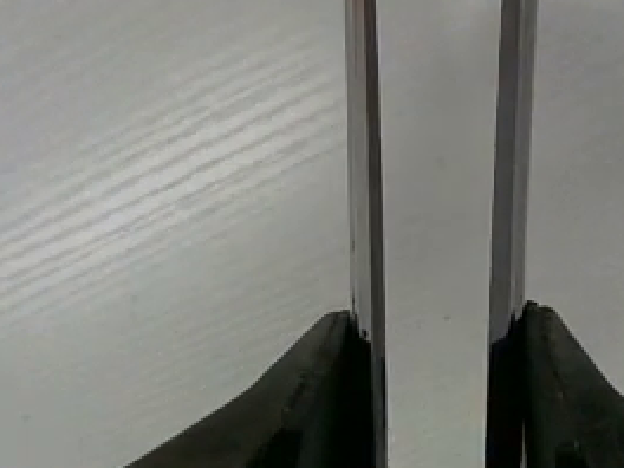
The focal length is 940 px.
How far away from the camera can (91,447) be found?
0.291 m

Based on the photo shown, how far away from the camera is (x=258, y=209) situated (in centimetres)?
26.1

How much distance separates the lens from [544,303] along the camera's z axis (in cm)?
24.6

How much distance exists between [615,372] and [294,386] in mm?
161

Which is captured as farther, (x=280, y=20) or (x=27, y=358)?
(x=27, y=358)

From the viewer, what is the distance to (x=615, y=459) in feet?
0.273

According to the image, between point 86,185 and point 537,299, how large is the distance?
12.8 centimetres

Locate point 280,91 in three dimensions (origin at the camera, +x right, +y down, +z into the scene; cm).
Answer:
(-0.8, -3.8, 25.2)

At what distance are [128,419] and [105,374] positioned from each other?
1.5cm

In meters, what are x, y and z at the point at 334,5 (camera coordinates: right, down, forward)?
(0.006, -0.059, 0.243)

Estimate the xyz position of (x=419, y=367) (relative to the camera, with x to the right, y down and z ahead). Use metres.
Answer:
(0.030, 0.037, 0.260)

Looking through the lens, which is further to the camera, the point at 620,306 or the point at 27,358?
the point at 27,358

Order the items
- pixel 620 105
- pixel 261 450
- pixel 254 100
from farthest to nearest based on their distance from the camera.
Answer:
1. pixel 254 100
2. pixel 620 105
3. pixel 261 450

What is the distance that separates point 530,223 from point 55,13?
0.139 meters

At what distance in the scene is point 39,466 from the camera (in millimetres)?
296

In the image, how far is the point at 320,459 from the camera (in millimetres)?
98

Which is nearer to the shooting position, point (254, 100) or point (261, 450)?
point (261, 450)

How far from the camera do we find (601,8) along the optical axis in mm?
226

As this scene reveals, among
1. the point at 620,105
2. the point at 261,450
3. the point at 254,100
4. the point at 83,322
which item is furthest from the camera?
the point at 83,322

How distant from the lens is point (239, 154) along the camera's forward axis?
0.259 metres

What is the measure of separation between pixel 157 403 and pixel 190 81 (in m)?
0.093

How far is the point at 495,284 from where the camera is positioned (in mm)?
243

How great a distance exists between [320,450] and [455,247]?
6.13 inches
